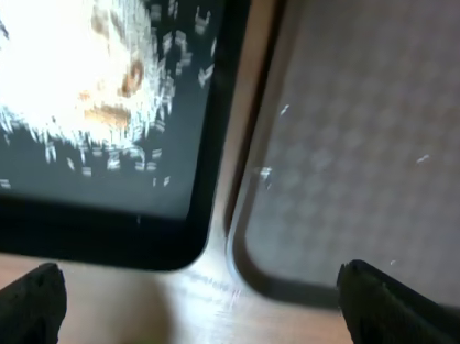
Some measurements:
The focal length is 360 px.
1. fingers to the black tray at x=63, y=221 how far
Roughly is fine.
0.17 metres from the fingertips.
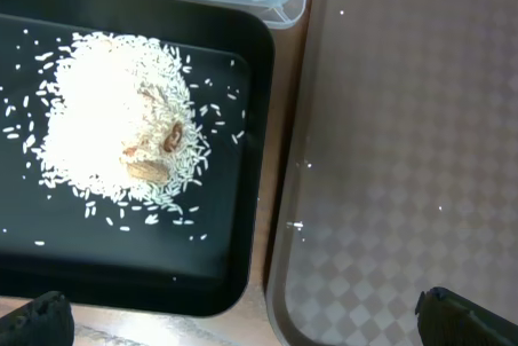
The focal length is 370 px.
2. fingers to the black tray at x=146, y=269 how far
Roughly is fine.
0.16 metres from the fingertips.
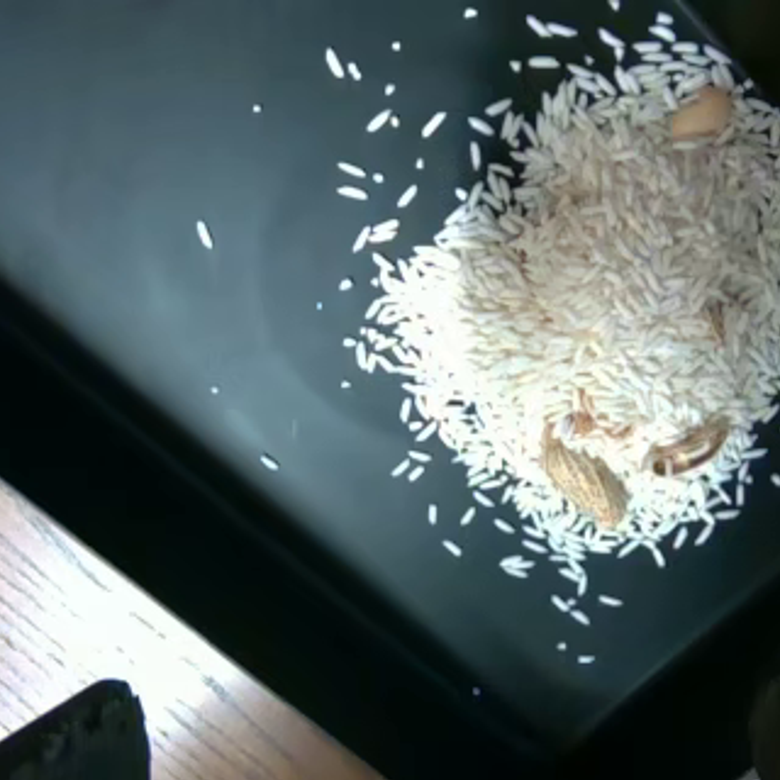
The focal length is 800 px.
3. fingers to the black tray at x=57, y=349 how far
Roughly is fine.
0.15 metres from the fingertips.
